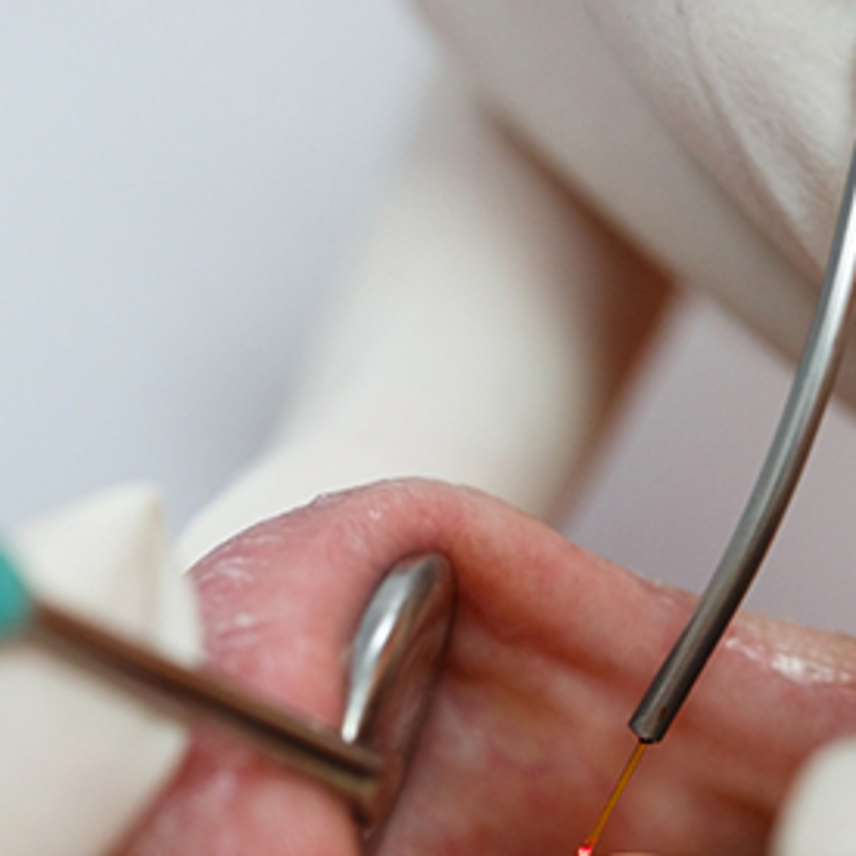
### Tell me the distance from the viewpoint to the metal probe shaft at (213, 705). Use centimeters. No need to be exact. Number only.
16

